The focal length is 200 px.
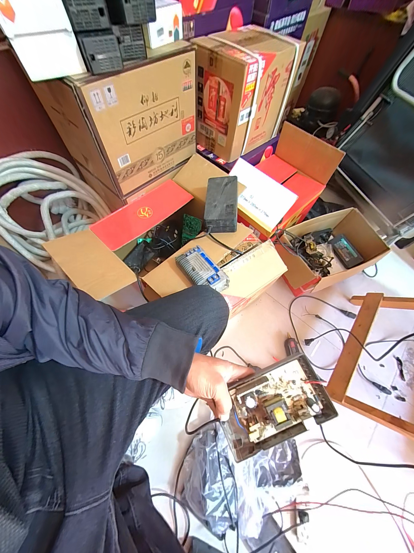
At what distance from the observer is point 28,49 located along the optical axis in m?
0.367

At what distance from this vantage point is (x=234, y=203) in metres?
0.629

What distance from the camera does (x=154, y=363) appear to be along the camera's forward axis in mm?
298

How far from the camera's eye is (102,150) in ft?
1.825

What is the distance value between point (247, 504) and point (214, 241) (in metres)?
0.742

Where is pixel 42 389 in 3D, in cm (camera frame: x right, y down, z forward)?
(-26.4, 18.2, 31.7)

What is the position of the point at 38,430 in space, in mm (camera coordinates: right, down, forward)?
(-248, 226, 291)

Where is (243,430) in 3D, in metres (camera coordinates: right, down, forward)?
(0.059, 0.247, 0.317)

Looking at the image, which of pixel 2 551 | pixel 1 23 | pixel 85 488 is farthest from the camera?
pixel 1 23

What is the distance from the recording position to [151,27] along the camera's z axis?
1.538 ft

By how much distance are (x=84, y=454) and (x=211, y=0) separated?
1.106 meters

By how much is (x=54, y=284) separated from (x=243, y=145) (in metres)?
0.817

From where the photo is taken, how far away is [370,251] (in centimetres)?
87.5

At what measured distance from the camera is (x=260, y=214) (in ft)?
2.375

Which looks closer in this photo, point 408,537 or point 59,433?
point 59,433

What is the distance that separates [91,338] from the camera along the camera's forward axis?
0.283 meters

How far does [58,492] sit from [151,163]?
823 mm

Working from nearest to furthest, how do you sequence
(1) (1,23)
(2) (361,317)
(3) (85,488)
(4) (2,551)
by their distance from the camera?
(4) (2,551), (3) (85,488), (1) (1,23), (2) (361,317)

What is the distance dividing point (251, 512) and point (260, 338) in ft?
1.571

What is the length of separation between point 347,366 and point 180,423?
603 millimetres

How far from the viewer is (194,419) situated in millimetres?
680

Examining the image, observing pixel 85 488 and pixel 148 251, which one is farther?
pixel 148 251
